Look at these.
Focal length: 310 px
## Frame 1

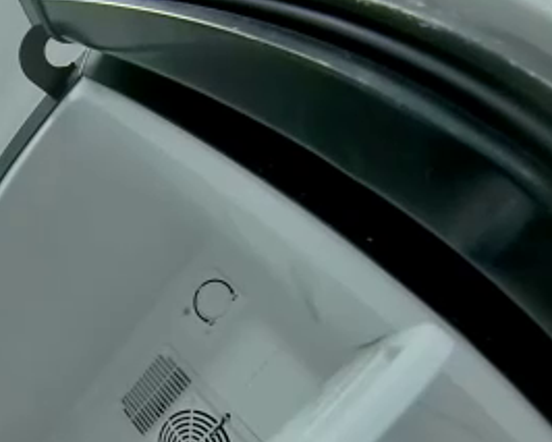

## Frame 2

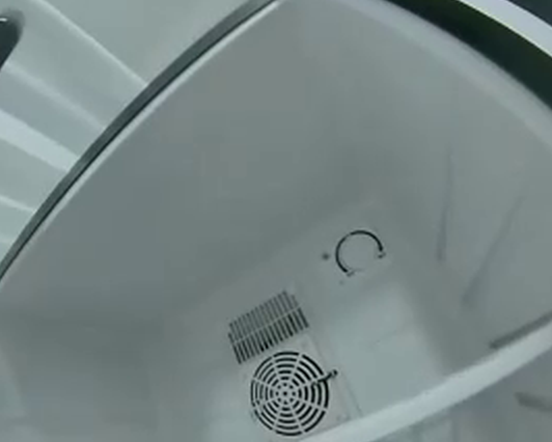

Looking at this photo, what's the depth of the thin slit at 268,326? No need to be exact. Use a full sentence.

The thin slit at 268,326 lies at roughly 31 cm from the camera.

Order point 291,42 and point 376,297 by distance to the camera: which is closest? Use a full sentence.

Between point 376,297 and point 291,42, the nearer to the camera turns out to be point 291,42.

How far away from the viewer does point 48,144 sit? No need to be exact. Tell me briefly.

Point 48,144 appears at a camera distance of 91 cm.

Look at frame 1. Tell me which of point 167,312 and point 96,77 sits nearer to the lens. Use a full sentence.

Of point 167,312 and point 96,77, the one in front from the camera's view is point 96,77.

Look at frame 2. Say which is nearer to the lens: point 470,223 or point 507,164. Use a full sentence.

Out of point 470,223 and point 507,164, closest to the camera is point 507,164.

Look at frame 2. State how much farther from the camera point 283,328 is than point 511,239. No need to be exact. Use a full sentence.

Along the viewing axis, point 283,328 lies beyond point 511,239 by 17 cm.

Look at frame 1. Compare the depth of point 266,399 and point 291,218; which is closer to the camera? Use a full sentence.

Of point 266,399 and point 291,218, the shallower in depth is point 291,218.

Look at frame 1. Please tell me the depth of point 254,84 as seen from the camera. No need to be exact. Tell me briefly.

Point 254,84 appears at a camera distance of 7 cm.

